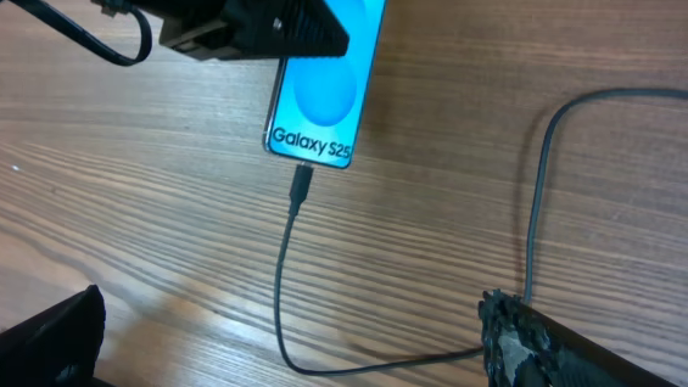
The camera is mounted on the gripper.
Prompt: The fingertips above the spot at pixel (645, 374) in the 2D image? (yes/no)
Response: Yes.

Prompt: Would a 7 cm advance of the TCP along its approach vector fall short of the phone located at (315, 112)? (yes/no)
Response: Yes

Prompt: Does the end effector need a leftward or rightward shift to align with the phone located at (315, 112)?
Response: Right, I think.

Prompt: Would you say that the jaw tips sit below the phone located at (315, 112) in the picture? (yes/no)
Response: Yes.

